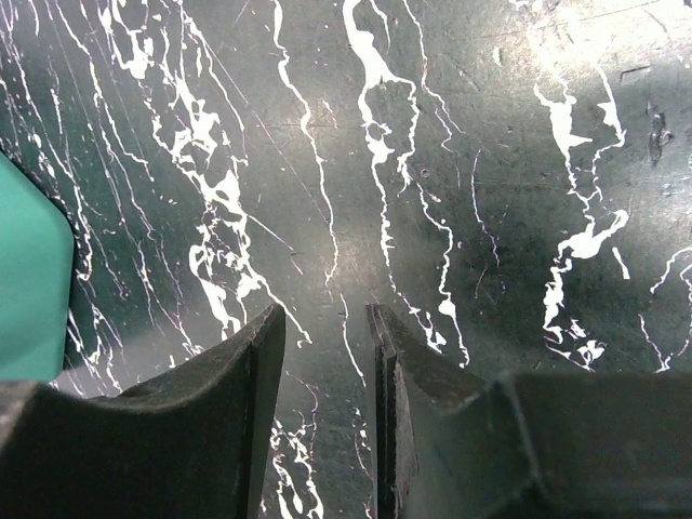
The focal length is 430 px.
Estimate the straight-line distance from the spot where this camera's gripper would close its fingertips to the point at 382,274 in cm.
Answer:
4.4

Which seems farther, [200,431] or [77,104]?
[77,104]

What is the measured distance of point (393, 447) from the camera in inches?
3.23

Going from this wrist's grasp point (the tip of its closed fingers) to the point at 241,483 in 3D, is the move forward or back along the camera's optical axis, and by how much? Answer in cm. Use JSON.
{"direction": "back", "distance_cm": 6.6}

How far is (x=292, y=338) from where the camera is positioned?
0.228 m

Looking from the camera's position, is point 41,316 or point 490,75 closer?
point 490,75

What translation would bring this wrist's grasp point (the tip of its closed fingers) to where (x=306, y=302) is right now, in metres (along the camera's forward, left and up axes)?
(0.064, 0.012, -0.003)

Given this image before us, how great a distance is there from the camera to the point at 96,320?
0.339 m

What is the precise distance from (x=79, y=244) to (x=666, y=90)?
350mm

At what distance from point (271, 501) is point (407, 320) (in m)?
0.194

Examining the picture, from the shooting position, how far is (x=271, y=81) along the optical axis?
18.1 cm

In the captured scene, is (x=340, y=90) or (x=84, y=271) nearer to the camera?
(x=340, y=90)

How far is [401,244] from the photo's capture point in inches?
6.90

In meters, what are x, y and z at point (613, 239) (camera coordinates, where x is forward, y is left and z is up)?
(0.135, -0.085, 0.008)

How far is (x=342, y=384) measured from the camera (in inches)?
8.65

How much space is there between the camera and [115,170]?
0.850 feet

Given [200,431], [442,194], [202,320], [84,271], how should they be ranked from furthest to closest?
[84,271] → [202,320] → [442,194] → [200,431]

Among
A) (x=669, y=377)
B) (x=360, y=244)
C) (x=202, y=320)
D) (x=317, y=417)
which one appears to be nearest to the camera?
(x=669, y=377)

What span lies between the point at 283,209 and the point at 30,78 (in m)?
0.212

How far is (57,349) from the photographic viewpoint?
375 mm

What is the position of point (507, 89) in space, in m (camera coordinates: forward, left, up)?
(0.136, -0.052, 0.056)

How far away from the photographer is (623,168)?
0.418 feet

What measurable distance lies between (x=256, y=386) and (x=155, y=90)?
187 mm

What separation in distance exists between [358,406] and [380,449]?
0.391 ft

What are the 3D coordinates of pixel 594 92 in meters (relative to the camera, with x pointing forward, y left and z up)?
(0.125, -0.073, 0.051)

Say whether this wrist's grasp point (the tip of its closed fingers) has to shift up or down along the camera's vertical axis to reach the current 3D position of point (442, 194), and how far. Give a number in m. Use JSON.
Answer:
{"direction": "up", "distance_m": 0.043}

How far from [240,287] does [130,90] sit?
0.401 ft
